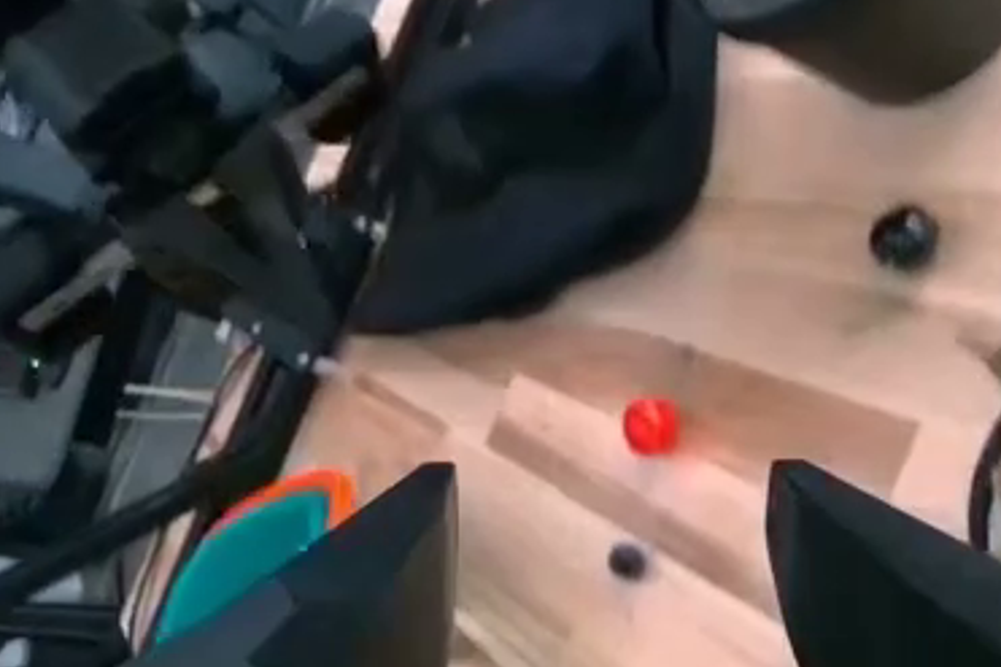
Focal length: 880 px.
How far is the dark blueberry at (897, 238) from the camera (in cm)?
30.2
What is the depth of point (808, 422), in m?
0.343
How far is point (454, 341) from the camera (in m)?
0.541
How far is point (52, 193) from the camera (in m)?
0.326
